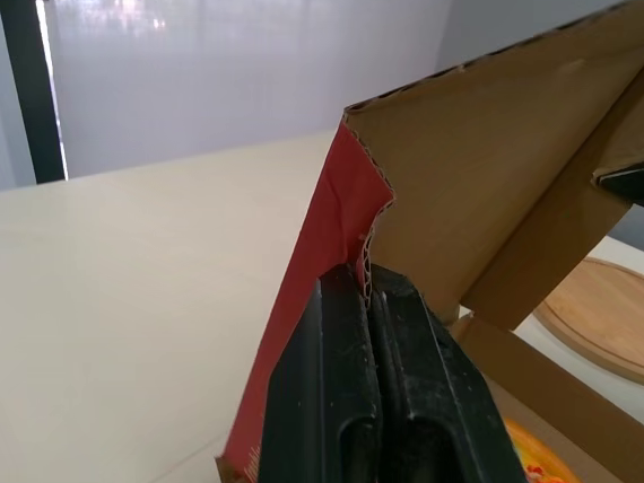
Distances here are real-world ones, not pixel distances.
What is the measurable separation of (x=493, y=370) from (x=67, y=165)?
1.878 ft

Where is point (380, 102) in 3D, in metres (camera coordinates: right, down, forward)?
(0.012, -0.028, 0.089)

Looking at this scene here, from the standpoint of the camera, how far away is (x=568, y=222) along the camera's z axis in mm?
267

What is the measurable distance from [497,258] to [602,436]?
0.427 feet

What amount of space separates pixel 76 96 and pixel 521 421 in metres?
0.61

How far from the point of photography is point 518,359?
1.049 feet

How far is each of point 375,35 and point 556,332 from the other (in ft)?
2.07

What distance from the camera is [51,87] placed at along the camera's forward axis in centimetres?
53.4

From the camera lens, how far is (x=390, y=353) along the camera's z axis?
0.07 metres

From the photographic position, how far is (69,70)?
1.778 ft

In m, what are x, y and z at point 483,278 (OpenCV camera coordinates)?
(0.113, 0.026, 0.314)

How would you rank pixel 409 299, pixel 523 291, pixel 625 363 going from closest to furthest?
pixel 409 299 → pixel 523 291 → pixel 625 363

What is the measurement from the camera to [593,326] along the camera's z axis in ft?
1.38

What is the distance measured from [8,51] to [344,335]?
1.949ft

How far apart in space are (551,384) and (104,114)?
23.71 inches

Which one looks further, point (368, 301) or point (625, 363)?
point (625, 363)

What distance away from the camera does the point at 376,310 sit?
0.07 m

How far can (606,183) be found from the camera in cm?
24.4

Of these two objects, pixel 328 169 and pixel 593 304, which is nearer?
pixel 328 169

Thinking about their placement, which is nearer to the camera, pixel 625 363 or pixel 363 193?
pixel 363 193

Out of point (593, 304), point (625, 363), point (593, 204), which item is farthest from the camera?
point (593, 304)

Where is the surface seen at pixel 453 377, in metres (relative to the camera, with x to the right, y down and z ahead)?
(0.019, 0.019, 0.063)

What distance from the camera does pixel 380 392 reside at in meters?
0.06
